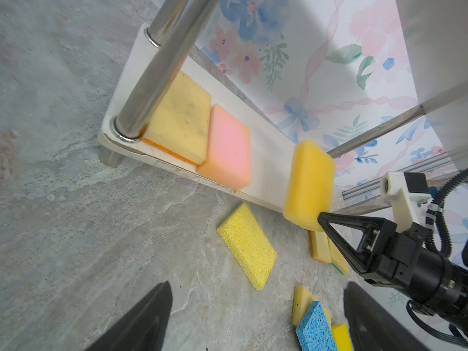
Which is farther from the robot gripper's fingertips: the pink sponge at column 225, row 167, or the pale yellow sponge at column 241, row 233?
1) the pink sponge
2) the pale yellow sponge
2) the pale yellow sponge

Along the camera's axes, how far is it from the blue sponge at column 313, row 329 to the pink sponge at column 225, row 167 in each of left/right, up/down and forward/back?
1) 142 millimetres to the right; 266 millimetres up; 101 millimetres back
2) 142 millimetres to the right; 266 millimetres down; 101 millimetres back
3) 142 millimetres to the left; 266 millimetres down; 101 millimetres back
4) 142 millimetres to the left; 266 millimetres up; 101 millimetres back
4) 142 millimetres to the left; 266 millimetres up; 101 millimetres back

